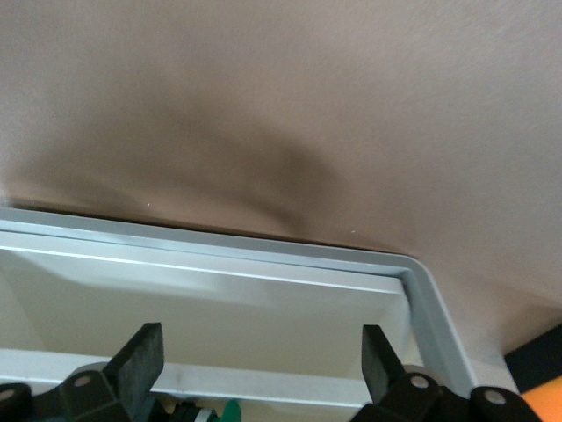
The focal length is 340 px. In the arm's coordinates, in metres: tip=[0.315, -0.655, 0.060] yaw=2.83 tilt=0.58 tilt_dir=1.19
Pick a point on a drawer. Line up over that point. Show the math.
Drawer: at (262, 290)
Spot straight below the gripper: (262, 343)
Error right in the image ≈ -0.004 m
Error up in the image ≈ -0.017 m (measured in the arm's xy plane; from this camera angle, the point appears above the landing spot)
Image right, in the arm's axes = (cos(yaw), sin(yaw)) = (cos(2.83), sin(2.83)) = (-0.952, 0.307)
Image up, in the arm's axes = (-sin(yaw), cos(yaw)) = (-0.307, -0.952)
Move = error right × image right + error up × image up = -0.004 × (-0.952, 0.307) + (-0.017) × (-0.307, -0.952) = (0.009, 0.015) m
Target = tip + move = (0.315, -0.655) + (0.009, 0.015) = (0.324, -0.640) m
Length of the move = √(0.009² + 0.015²) = 0.017 m
Lined up before moving (within 0.02 m)? 0.017 < 0.02, so yes
